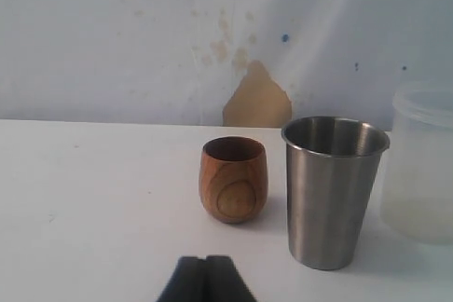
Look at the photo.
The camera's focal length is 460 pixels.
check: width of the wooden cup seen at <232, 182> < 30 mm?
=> No
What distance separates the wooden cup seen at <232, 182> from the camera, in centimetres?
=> 46.0 cm
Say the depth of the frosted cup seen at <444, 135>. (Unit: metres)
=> 0.415 m
